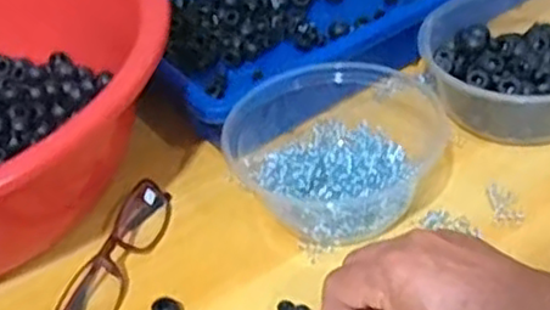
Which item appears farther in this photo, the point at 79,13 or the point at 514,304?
the point at 79,13

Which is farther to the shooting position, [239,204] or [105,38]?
[105,38]

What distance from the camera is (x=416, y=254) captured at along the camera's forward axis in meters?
0.37

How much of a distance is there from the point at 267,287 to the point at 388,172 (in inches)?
4.23

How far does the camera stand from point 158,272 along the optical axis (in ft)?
1.63

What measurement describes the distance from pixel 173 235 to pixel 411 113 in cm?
19.7

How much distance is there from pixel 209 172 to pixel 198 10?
18.7 centimetres

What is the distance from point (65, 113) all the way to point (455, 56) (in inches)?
11.46

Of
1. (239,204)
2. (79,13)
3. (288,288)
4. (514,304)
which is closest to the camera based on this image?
(514,304)

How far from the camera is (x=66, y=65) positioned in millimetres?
628

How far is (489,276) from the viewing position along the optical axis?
14.39 inches

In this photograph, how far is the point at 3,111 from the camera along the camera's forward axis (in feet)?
1.91

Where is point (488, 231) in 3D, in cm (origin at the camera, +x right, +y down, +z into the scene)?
(13.2, 4.7, 48.8)

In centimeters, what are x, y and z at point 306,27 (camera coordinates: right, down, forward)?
(2.7, -10.9, 68.1)

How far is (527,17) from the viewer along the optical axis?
2.226 ft

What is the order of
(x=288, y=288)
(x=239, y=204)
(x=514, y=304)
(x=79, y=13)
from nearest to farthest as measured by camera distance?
1. (x=514, y=304)
2. (x=288, y=288)
3. (x=239, y=204)
4. (x=79, y=13)

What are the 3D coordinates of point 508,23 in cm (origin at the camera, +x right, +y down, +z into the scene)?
(20.2, -11.4, 69.1)

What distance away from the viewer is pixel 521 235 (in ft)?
1.60

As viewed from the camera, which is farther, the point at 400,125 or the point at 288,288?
the point at 400,125

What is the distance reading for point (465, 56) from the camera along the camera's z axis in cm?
56.5

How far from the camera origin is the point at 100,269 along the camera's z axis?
0.49 meters

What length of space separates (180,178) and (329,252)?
5.27 inches

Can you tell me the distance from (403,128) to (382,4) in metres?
0.18
